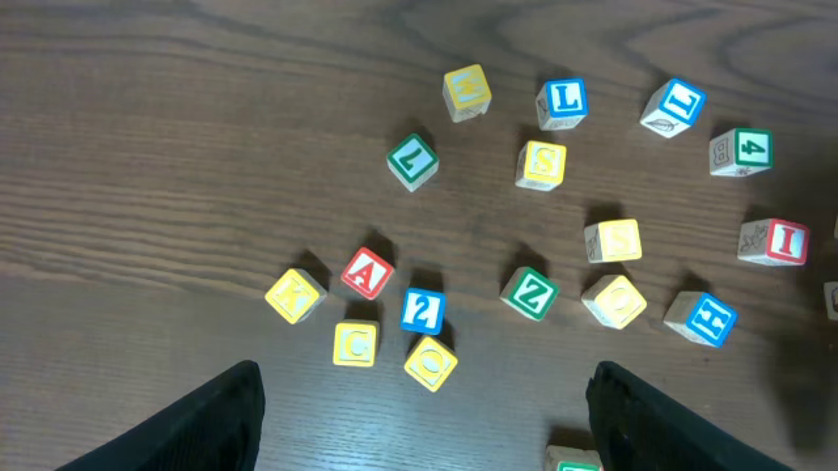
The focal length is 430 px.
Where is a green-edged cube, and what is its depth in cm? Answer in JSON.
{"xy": [530, 292], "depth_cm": 31.4}
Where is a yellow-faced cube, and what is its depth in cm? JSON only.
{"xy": [432, 360], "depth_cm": 30.9}
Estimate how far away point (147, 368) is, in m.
0.34
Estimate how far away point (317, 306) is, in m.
0.34
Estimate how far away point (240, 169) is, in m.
0.35
